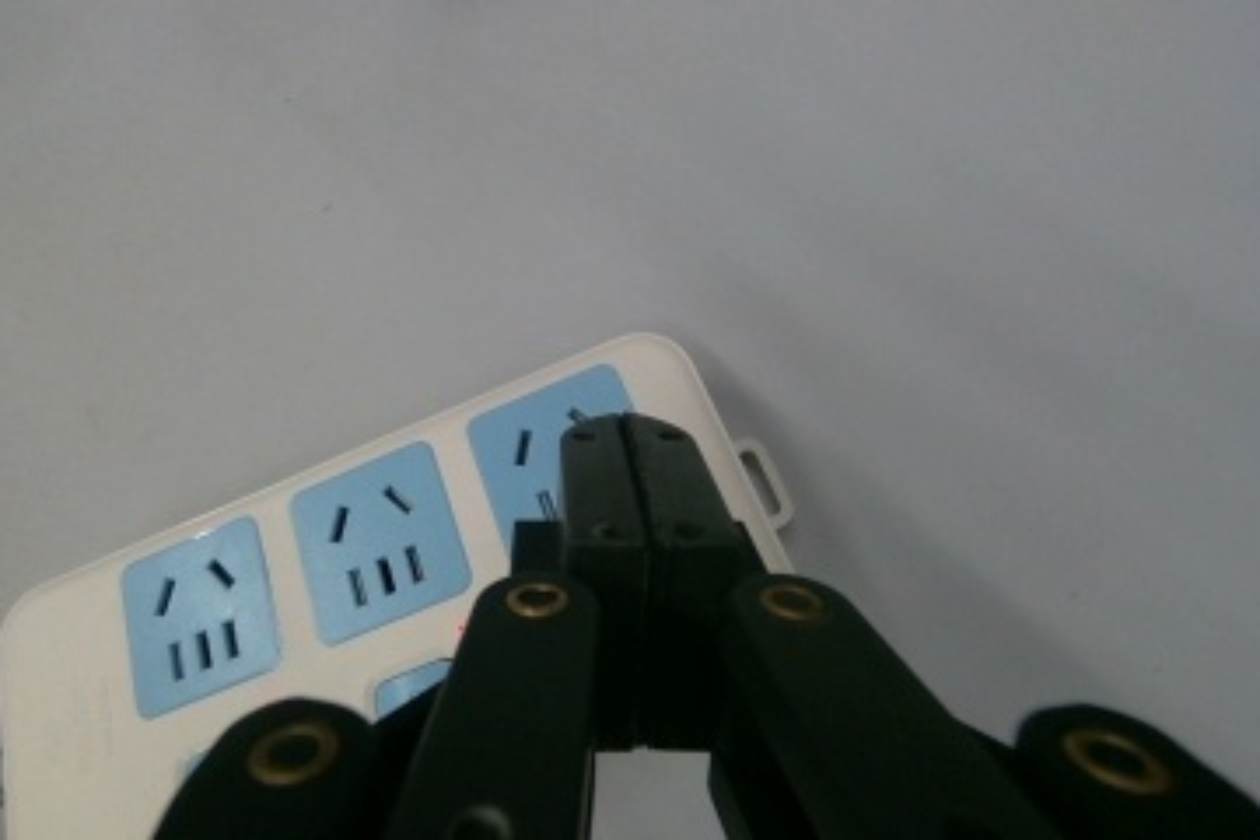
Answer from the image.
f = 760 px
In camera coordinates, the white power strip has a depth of 15 centimetres.
